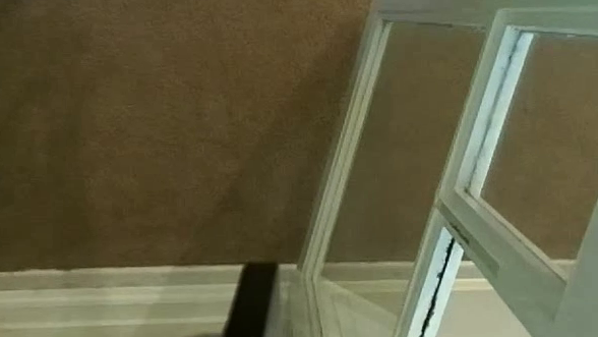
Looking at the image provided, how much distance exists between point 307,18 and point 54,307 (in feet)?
1.911

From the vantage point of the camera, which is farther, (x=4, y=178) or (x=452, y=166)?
(x=4, y=178)

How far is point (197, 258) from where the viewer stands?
122.3cm

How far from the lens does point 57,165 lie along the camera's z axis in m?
1.180

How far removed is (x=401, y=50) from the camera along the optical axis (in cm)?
115.5

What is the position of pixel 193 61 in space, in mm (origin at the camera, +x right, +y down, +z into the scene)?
(-159, -163, 1155)

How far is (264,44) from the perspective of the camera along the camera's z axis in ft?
3.785

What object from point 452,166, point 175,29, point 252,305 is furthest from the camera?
point 175,29

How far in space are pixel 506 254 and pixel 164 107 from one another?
0.879 m

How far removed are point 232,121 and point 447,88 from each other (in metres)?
0.342

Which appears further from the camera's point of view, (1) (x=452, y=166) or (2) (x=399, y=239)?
(2) (x=399, y=239)

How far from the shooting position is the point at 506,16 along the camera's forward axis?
45.2cm

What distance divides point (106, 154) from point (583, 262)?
998mm

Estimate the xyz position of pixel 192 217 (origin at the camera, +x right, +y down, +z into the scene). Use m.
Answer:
(-0.169, 0.079, 1.208)

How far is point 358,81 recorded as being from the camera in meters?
1.017

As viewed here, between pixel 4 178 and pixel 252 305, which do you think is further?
pixel 4 178

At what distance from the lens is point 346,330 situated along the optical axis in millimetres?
1011

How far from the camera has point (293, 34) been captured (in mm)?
1153

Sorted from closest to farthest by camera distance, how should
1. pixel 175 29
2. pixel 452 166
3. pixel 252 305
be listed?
pixel 252 305, pixel 452 166, pixel 175 29

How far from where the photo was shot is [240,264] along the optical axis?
1.230 m

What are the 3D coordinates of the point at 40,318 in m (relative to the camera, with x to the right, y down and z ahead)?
(-0.383, 0.223, 1.129)

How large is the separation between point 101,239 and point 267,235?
0.868 ft

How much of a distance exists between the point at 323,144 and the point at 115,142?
324mm
